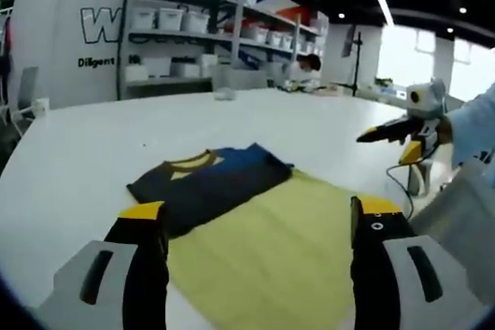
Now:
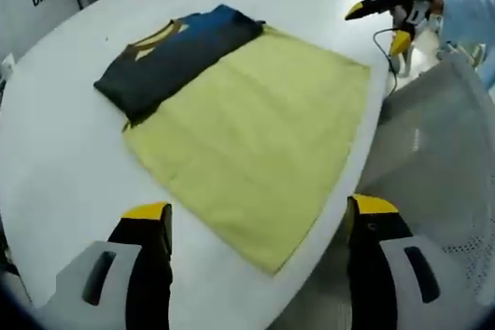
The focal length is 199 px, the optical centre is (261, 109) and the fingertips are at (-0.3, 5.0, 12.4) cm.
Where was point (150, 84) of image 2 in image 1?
[183, 210]
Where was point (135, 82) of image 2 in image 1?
[169, 202]
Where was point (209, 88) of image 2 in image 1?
[240, 224]
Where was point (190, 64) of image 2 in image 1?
[223, 199]
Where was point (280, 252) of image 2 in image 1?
out of view
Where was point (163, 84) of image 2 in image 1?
[196, 213]
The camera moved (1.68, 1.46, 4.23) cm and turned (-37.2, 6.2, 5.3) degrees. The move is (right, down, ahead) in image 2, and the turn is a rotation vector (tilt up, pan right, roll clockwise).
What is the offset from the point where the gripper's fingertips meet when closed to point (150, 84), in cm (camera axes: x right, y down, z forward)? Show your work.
Same point in image 1: (183, 210)
Lens distortion: too large to triangulate
Estimated depth ≈ 26.2 cm
Right of the camera ≈ -16.5 cm
Down from the camera ≈ -3.8 cm
Offset = (right, down, depth) − fingertips = (-16.5, -3.8, 26.2) − (-0.3, 5.0, 12.4) = (-16.2, -8.8, 13.8) cm
Between the fingers? no
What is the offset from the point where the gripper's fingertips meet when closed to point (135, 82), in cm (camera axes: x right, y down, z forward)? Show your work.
Same point in image 1: (169, 202)
Lens distortion: too large to triangulate
Estimated depth ≈ 26.3 cm
Right of the camera ≈ -19.6 cm
Down from the camera ≈ -4.2 cm
Offset = (right, down, depth) − fingertips = (-19.6, -4.2, 26.3) − (-0.3, 5.0, 12.4) = (-19.3, -9.2, 13.9) cm
Between the fingers? no
